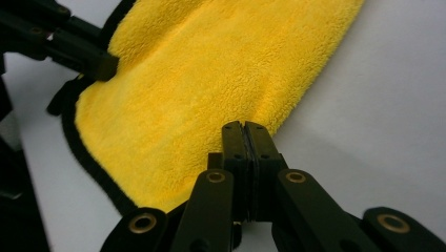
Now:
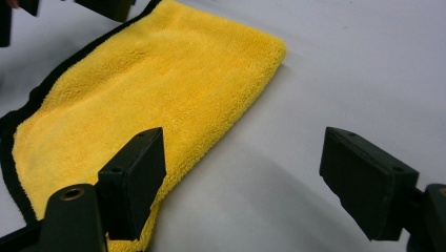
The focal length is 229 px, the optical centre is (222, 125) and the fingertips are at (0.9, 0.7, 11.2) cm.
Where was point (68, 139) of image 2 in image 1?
[135, 101]
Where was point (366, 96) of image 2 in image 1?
out of view
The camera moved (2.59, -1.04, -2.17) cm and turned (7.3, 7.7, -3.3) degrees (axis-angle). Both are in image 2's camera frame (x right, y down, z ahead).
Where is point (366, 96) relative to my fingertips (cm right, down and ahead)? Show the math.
Match in image 1: out of view, so can't triangulate
Depth ≈ 16.0 cm
Right of the camera = (x - centre x) × depth / focal length = (366 - 222) × 16.0 / 229 = 10.1 cm
Down from the camera = (y - centre y) × depth / focal length = (96 - 125) × 16.0 / 229 = -2.0 cm
From the fingertips = (right, down, depth) - fingertips = (10.1, -2.0, 16.0) - (0.9, 0.7, 11.2) = (9.2, -2.7, 4.8) cm
Would the fingertips close on that exact spot? no
